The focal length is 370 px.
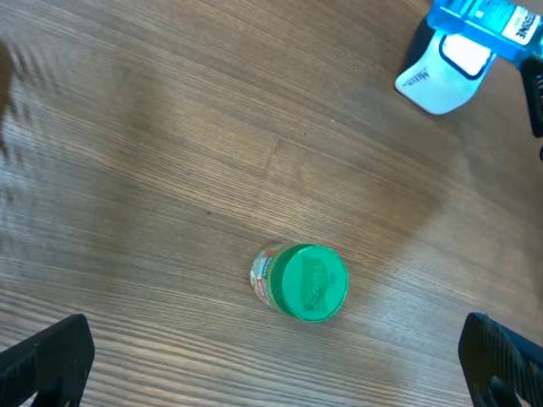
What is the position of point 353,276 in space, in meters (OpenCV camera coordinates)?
(0.096, 0.085, 0.426)

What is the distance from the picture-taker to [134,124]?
352mm

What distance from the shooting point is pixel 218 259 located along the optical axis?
0.37m

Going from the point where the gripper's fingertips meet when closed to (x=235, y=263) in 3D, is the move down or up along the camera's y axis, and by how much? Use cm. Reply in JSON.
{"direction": "down", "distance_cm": 2.8}

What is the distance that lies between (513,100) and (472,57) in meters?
0.19

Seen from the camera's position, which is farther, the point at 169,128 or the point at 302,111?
the point at 302,111

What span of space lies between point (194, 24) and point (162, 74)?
0.219 ft

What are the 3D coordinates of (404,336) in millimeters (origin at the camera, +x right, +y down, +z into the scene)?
(163, 163, 445)

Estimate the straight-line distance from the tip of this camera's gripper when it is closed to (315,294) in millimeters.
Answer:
225

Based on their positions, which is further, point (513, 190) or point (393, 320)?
point (513, 190)

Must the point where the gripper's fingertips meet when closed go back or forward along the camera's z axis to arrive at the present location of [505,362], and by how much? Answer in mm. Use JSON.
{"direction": "back", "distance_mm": 20}

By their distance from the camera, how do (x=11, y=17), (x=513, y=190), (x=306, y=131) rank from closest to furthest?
(x=11, y=17)
(x=306, y=131)
(x=513, y=190)

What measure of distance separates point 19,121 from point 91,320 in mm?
184

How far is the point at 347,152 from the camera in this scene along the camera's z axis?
0.44m

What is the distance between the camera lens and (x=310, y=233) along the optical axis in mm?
411

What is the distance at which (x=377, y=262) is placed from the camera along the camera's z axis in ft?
1.44

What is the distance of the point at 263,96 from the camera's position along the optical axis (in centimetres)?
40.5

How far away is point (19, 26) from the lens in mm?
324

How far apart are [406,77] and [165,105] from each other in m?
0.29

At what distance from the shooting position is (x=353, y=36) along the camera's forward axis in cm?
45.7

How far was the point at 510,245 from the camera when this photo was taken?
0.53 metres

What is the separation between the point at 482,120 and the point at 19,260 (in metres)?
0.59

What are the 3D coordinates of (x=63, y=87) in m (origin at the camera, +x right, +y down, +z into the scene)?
(-0.188, -0.105, 0.333)

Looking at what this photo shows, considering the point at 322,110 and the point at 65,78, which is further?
the point at 322,110

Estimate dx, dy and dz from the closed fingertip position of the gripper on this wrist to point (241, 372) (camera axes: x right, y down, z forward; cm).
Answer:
(-3.1, 13.7, 27.4)

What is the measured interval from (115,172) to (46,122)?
71 millimetres

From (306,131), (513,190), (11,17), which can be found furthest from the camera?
(513,190)
